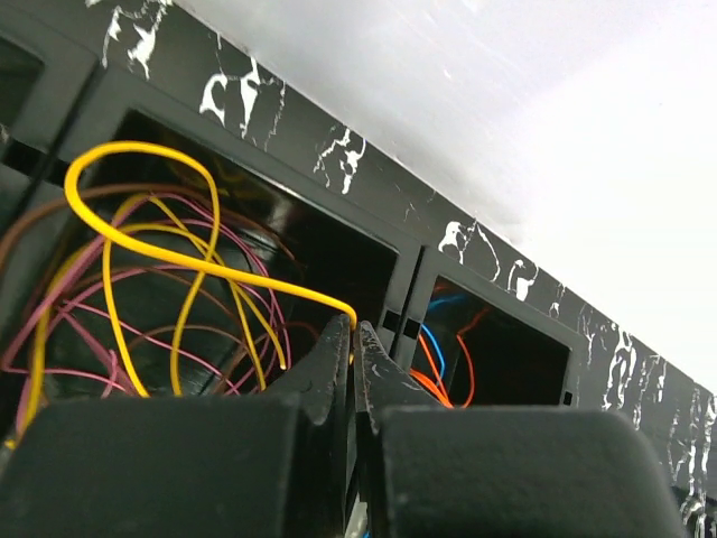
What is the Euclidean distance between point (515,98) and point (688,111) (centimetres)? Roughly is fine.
6 centimetres
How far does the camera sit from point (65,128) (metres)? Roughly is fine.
0.11 metres
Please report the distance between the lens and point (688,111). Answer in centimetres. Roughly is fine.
16 centimetres
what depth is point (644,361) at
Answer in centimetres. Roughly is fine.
43 centimetres
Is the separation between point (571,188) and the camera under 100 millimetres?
Nope
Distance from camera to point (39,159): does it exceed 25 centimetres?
Nope
